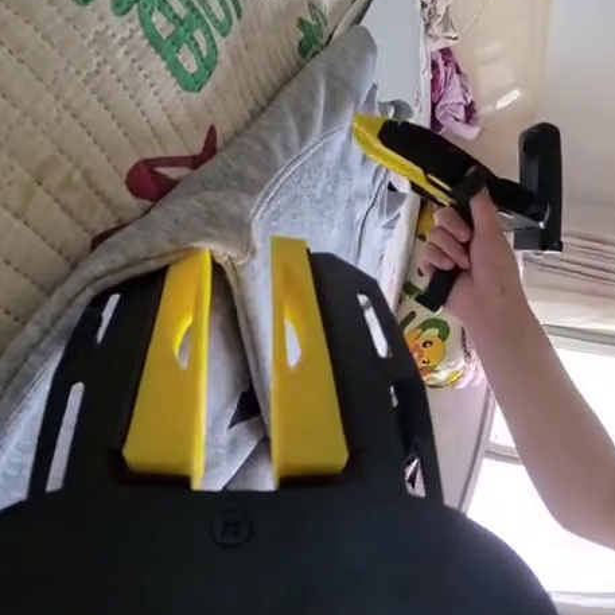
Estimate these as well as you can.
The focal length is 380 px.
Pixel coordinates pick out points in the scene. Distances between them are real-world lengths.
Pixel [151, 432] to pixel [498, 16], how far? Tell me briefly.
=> My estimate is 1.997 m.
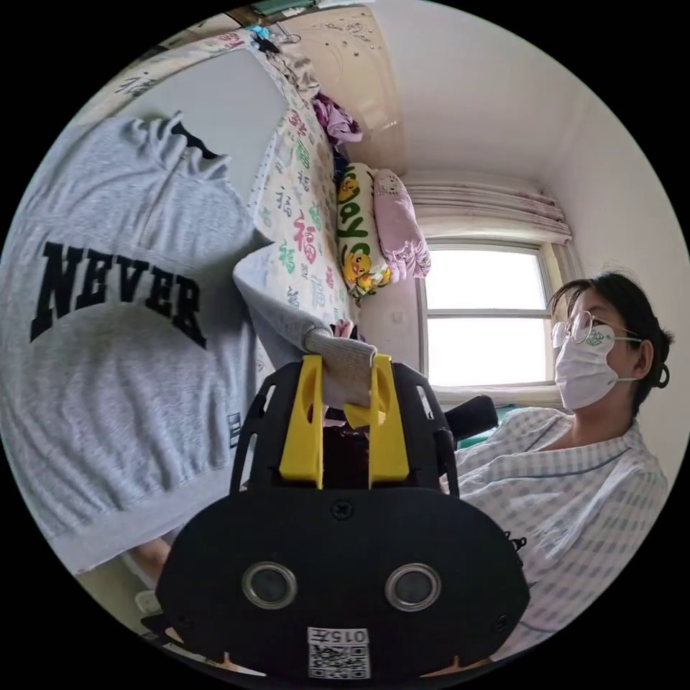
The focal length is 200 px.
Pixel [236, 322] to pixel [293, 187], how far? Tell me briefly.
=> My estimate is 0.634 m.
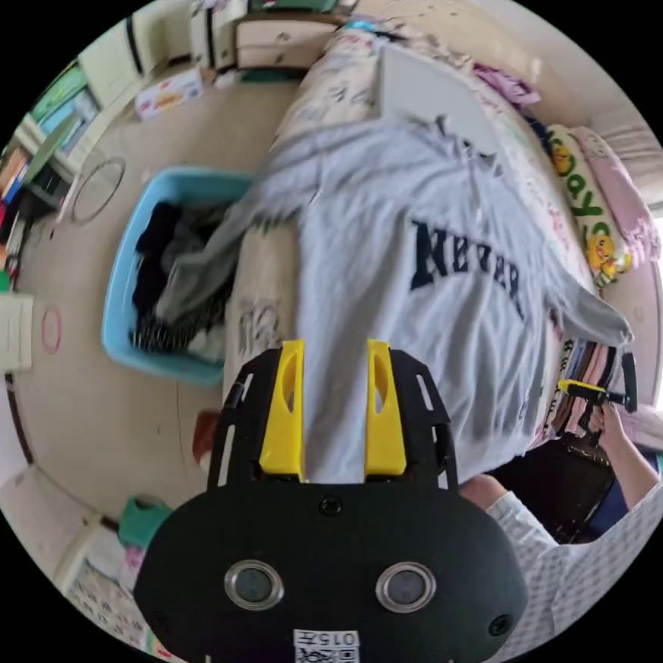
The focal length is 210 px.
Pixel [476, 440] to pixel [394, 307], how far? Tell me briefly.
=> My estimate is 0.258 m.
